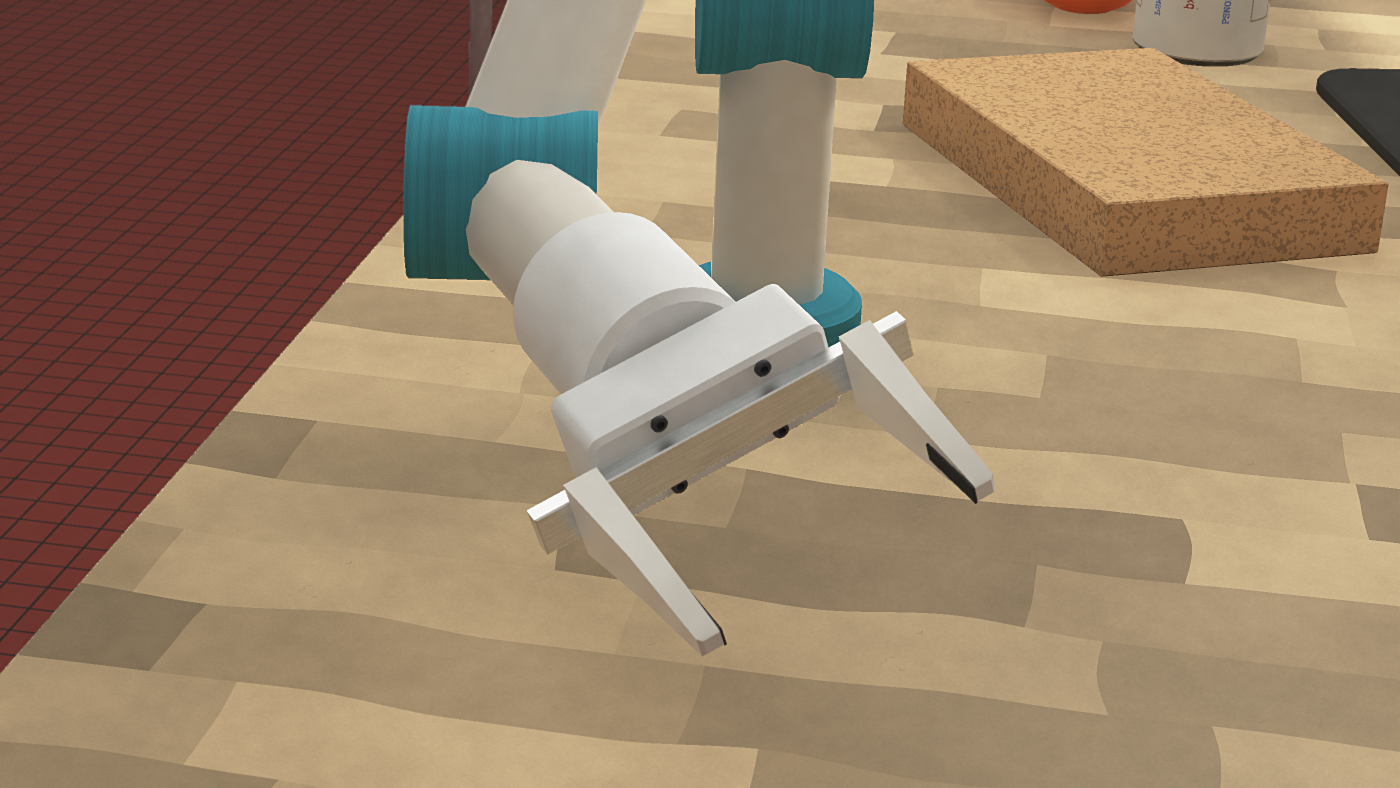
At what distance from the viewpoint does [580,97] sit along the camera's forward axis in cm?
83.0

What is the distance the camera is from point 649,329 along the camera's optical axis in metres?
0.73

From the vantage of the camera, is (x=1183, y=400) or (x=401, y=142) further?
(x=401, y=142)

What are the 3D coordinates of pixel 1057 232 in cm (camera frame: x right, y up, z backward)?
(16.0, 7.2, -113.4)

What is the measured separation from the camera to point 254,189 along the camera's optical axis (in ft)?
10.33

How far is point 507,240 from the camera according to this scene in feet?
2.58

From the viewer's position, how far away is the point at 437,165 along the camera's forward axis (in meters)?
0.81

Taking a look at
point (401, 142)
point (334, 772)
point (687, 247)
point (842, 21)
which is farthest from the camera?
point (401, 142)

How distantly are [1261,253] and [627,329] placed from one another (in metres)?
0.48

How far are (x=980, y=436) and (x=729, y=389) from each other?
0.806ft

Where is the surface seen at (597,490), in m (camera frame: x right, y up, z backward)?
(-0.028, -0.026, -0.691)

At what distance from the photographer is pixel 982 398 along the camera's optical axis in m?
0.97

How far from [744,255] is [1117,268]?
0.734ft

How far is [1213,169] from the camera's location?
1.13 m

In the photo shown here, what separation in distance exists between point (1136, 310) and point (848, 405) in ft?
0.56

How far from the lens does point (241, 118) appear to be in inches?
134.23

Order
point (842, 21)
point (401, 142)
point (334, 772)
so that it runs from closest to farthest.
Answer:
point (334, 772)
point (842, 21)
point (401, 142)

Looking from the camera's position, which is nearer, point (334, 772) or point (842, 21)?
point (334, 772)

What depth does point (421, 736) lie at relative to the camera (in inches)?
28.70

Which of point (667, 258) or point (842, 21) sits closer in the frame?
point (667, 258)

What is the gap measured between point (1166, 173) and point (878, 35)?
354 mm

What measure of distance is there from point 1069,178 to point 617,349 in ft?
1.46

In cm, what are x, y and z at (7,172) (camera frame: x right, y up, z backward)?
(-86.7, 27.7, -316.7)
